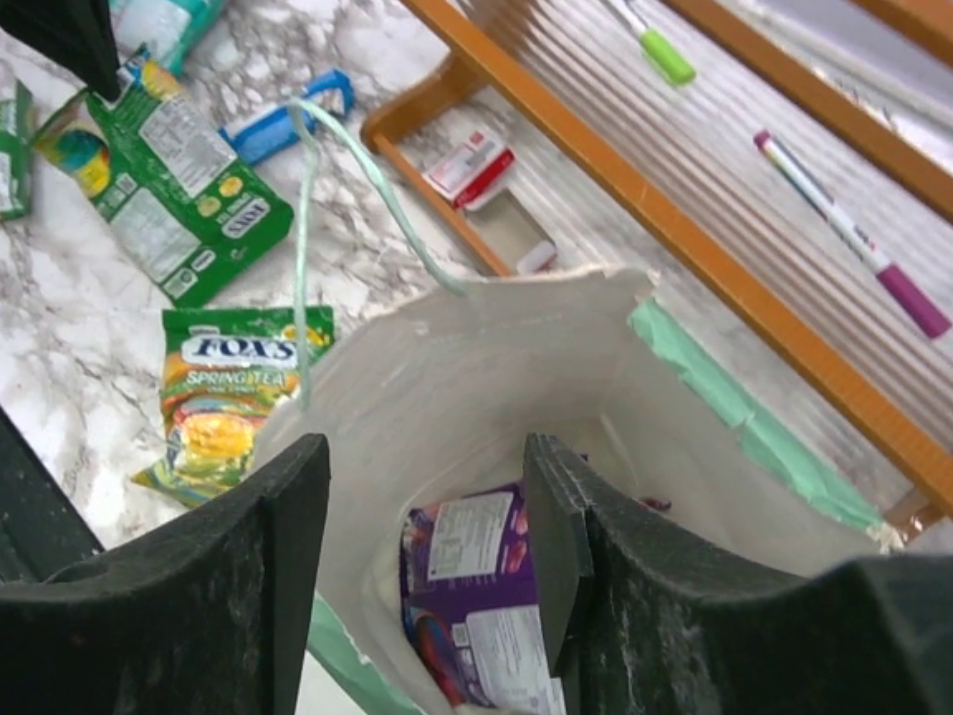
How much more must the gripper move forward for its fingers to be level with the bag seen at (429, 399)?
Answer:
0.099 m.
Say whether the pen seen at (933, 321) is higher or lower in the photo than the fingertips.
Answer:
Higher.
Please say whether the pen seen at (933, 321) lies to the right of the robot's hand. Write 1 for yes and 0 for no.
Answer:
1
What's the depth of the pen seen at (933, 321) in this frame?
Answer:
0.314 m.
